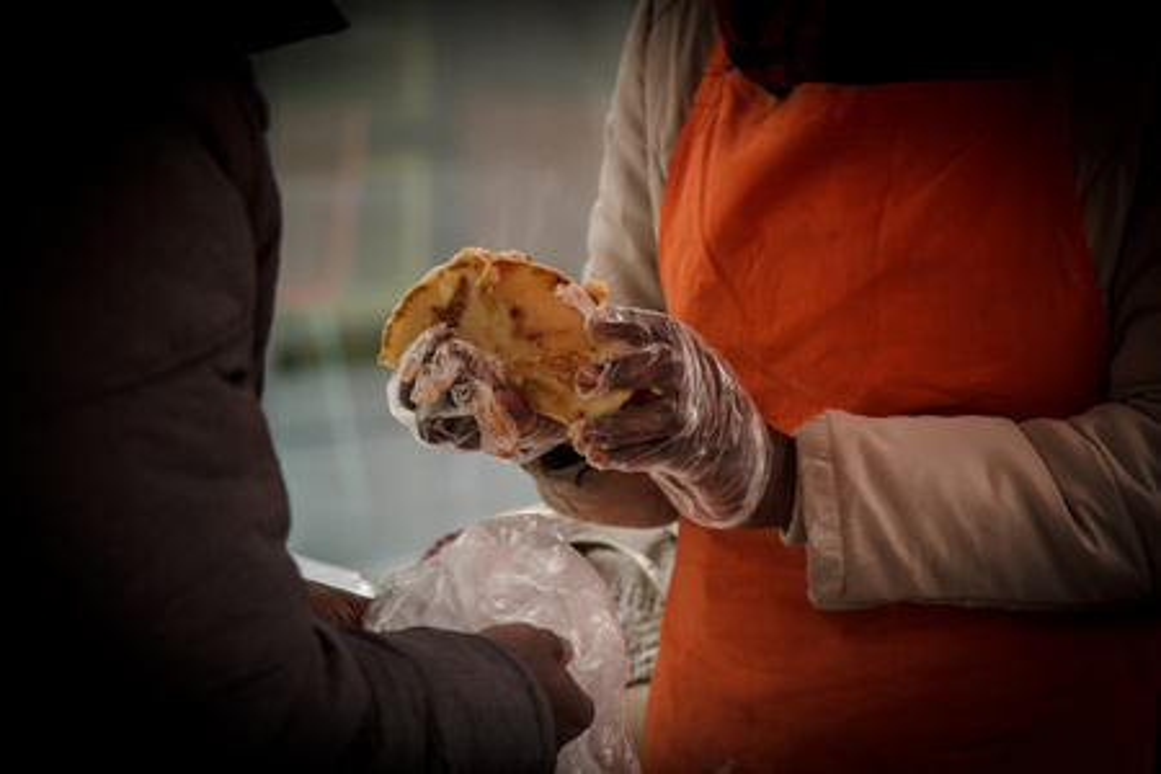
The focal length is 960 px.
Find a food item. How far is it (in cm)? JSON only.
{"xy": [512, 326], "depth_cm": 62.2}
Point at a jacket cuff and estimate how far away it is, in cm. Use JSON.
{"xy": [819, 514], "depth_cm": 65.8}
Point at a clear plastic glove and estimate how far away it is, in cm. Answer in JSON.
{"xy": [677, 419], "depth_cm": 61.5}
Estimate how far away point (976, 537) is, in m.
0.65
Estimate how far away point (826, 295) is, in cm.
71.7
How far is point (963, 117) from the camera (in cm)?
68.7
